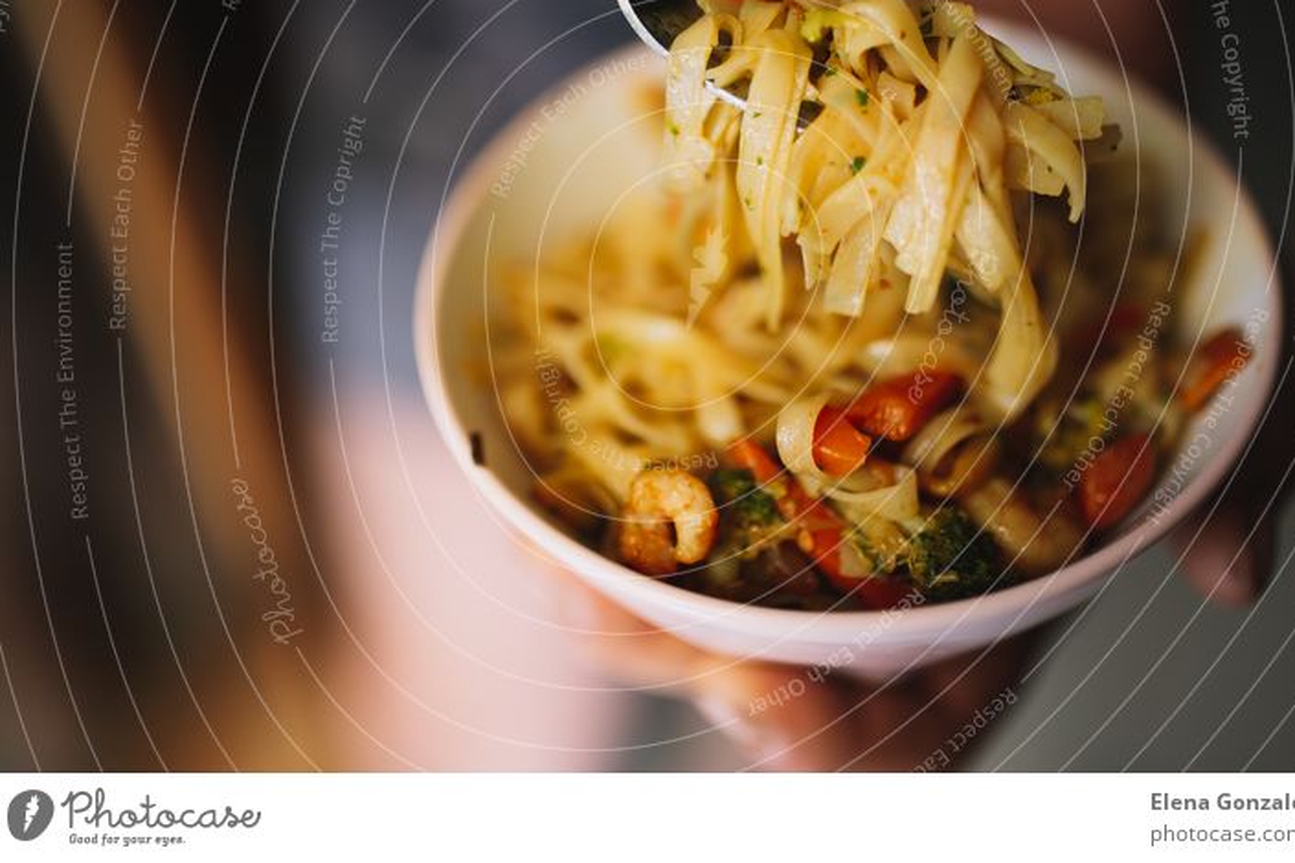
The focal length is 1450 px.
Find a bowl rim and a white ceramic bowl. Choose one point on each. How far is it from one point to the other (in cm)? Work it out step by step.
Bowl rim: at (833, 621), depth ≈ 24.7 cm
White ceramic bowl: at (614, 156), depth ≈ 28.2 cm
Difference in the image plane ≈ 9.2 cm
Depth difference = 28.2 − 24.7 = 3.5 cm
Distance = √(difference in the image plane² + depth difference²) = √(9.2² + 3.5²) = 9.8 cm
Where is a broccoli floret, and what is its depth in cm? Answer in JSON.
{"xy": [952, 557], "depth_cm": 26.6}
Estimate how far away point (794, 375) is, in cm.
27.8
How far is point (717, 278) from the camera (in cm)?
27.7
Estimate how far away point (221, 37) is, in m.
0.273
